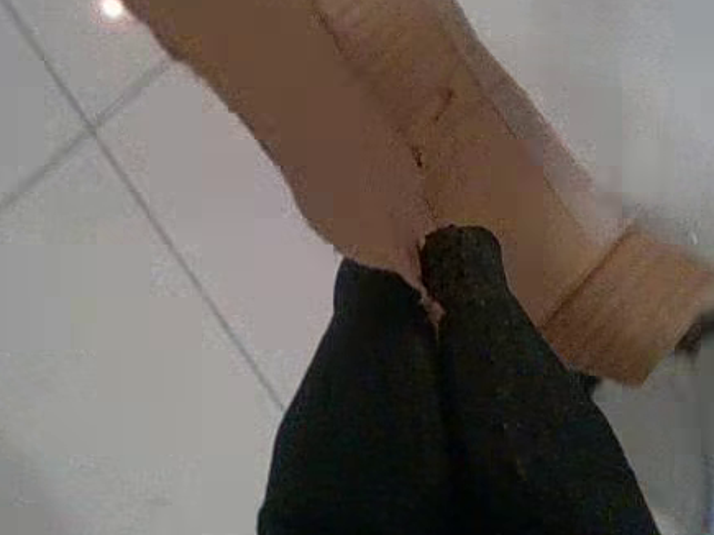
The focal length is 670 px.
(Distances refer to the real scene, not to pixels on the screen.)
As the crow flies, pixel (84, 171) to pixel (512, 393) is 27.6 inches.
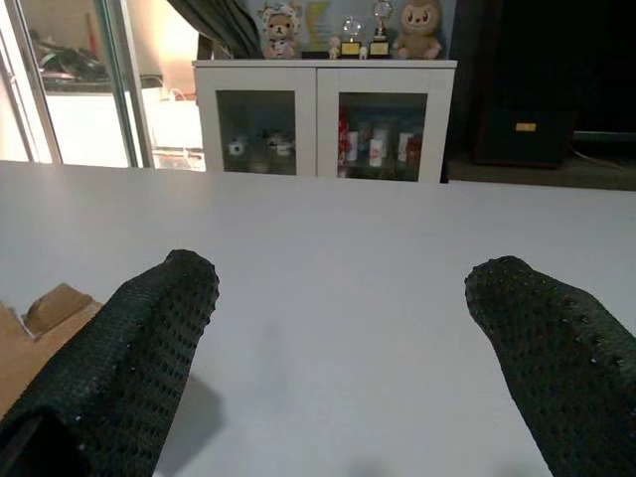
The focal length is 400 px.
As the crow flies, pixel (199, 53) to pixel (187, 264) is 54.3 inches.
